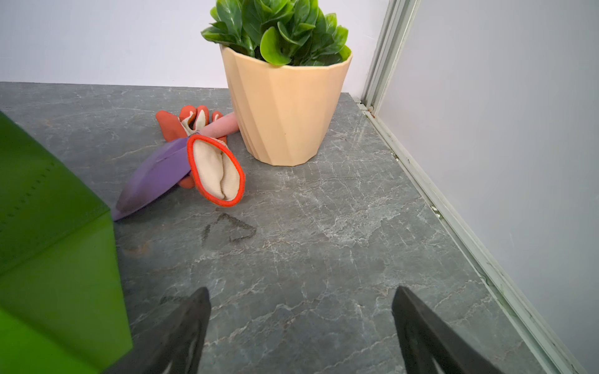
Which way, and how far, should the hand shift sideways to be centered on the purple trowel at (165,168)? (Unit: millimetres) Left by 141 mm
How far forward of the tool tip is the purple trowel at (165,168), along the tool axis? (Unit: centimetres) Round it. 13 cm
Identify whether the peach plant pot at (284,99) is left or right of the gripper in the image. Left
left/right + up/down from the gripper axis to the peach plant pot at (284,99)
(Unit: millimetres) Left by 17 mm and up by 65 mm
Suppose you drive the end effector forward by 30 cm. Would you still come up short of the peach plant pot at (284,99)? Nope
